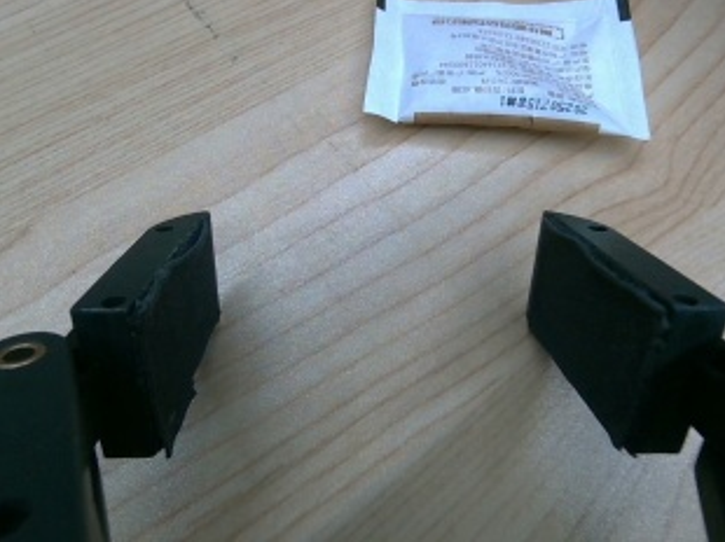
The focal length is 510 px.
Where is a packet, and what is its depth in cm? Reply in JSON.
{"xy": [480, 64], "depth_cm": 12.4}
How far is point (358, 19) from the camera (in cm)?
14.1
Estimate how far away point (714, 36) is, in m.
0.142
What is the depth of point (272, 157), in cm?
12.0
